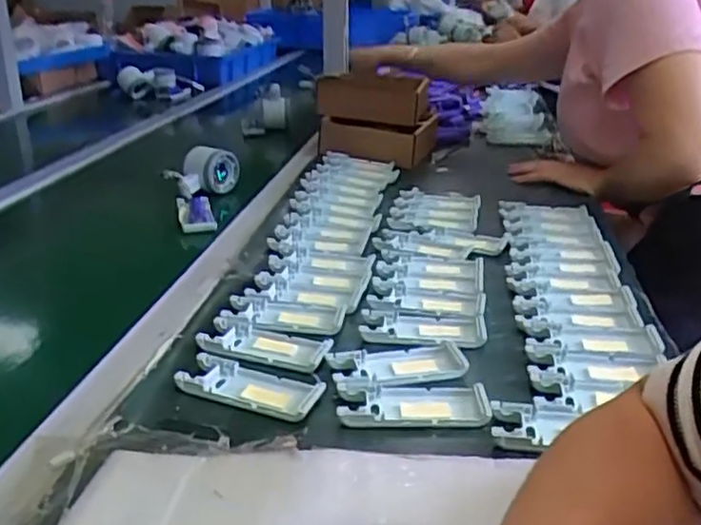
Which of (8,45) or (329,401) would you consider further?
(8,45)

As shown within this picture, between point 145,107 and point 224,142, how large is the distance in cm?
21.9

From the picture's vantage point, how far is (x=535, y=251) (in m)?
0.735

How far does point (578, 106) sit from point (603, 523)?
0.717 m

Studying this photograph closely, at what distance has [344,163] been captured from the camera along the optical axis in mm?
1017

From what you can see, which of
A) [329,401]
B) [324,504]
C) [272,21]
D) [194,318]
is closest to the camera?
[324,504]

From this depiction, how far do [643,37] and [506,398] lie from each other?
1.589 feet

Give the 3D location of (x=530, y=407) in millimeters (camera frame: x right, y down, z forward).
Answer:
(124, 100, 475)

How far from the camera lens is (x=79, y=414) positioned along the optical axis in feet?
1.529

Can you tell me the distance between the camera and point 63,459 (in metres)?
0.420

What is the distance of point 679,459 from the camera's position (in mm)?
322

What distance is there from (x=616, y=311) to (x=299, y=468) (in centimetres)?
34.8

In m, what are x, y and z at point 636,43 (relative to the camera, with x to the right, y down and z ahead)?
(0.311, -0.238, 0.747)

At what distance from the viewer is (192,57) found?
175.1 centimetres

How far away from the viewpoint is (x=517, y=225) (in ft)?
2.610

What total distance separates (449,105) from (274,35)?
1.030 m

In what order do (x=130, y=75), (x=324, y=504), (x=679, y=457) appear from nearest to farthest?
(x=679, y=457) → (x=324, y=504) → (x=130, y=75)

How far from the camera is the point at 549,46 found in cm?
123.2

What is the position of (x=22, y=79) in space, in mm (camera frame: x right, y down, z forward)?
(-706, -395, 1482)

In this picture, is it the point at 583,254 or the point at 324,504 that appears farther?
the point at 583,254

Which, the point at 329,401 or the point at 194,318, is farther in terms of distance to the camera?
the point at 194,318

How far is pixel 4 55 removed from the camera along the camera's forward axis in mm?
1399

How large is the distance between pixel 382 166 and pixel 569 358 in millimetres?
548
